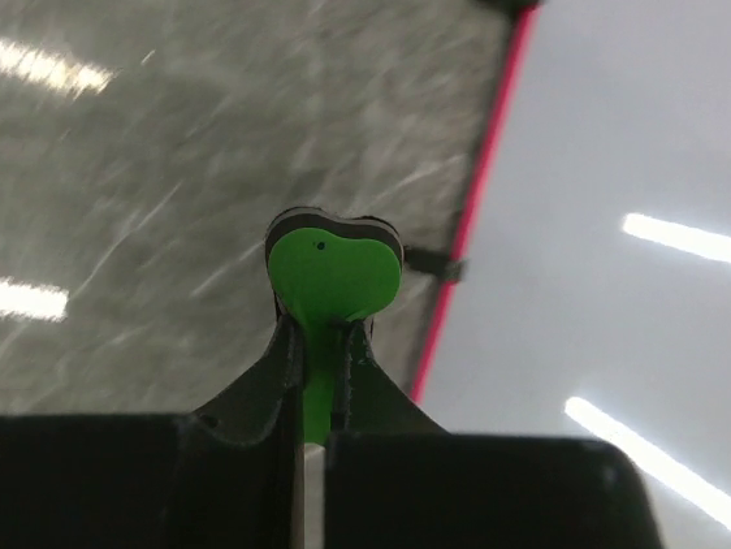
Verify: pixel 507,254 has smaller depth from the camera than pixel 156,220.
No
dist pixel 137,211 to pixel 507,254? Measure in inches. A rough figure will do. Just the number.
8
Between pixel 137,211 and pixel 216,364, what's closest to the camera?
pixel 137,211
What's the depth to pixel 13,344? Measure in inches. A rough figure will do. Just the number.
9
What is the direct line distance between pixel 213,217 and pixel 156,220? Measure in inches. A rough figure will do. Just the number.
1
In this picture, how far from the camera is pixel 215,138? Measure in inches. A rough figure will do. Just the number.
9
